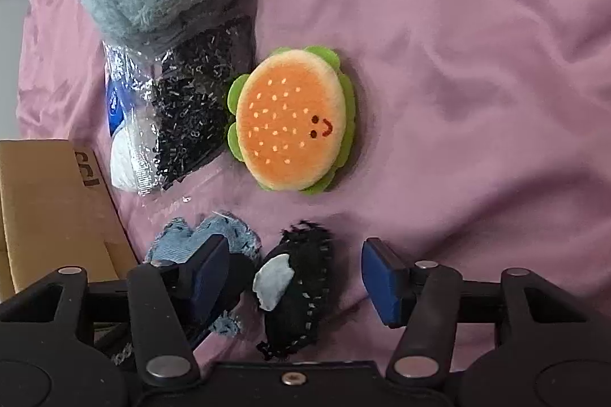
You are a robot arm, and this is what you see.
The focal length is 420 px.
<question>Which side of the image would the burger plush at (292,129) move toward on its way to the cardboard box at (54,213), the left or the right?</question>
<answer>left</answer>
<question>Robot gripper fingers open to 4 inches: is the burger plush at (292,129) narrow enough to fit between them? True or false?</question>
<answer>True.</answer>
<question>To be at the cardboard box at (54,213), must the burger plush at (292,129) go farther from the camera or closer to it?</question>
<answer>farther</answer>
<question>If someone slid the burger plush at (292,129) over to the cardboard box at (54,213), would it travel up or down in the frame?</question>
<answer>down</answer>
